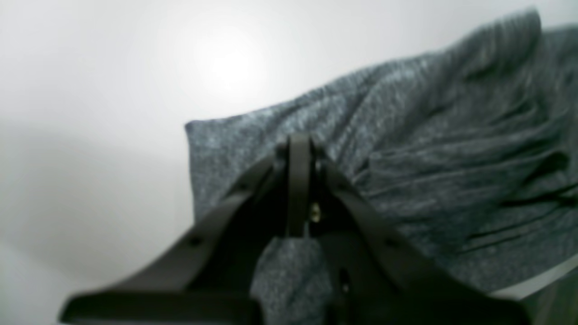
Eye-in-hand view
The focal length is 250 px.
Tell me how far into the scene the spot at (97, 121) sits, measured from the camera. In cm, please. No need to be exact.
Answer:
19 cm
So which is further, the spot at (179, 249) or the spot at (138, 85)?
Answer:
the spot at (138, 85)
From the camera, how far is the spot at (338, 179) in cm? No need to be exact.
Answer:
9 cm
